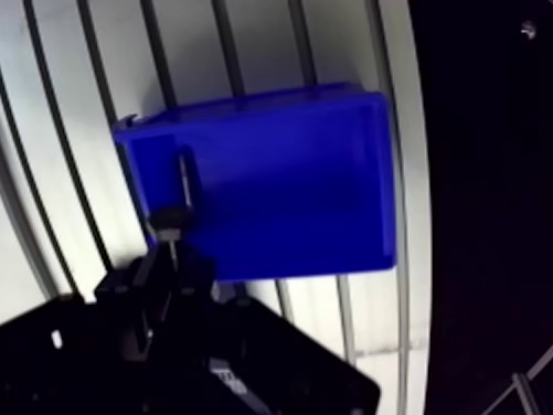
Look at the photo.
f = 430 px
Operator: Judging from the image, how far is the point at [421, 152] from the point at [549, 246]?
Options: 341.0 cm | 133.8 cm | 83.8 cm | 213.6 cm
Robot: 133.8 cm
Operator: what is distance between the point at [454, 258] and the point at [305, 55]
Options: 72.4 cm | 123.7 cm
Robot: 123.7 cm
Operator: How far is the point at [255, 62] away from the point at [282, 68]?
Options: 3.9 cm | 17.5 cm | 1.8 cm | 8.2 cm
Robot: 1.8 cm
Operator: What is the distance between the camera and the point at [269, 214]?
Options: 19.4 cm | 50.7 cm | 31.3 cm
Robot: 31.3 cm
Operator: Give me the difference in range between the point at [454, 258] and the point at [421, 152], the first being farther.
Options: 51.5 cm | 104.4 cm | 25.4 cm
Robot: 104.4 cm
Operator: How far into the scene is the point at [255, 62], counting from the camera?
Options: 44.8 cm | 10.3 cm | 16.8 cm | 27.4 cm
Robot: 27.4 cm
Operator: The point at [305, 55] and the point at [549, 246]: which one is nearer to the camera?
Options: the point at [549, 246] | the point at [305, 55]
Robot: the point at [305, 55]
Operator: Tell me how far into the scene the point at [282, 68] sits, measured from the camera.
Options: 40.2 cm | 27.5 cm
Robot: 27.5 cm
